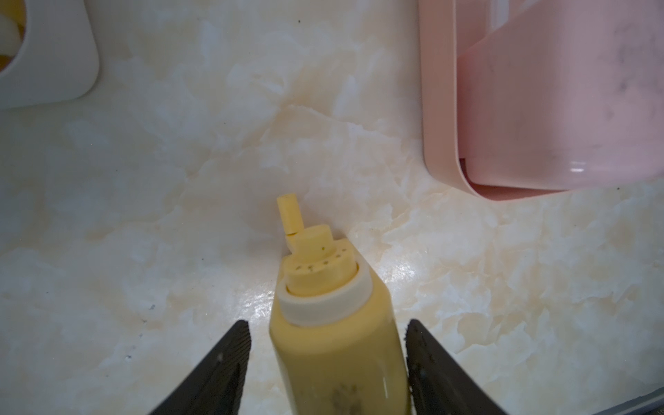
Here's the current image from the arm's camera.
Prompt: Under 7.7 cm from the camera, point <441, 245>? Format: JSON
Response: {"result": false}

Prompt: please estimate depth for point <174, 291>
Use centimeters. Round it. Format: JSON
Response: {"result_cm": 14}

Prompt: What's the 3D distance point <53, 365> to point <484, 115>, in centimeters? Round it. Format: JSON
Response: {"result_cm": 26}

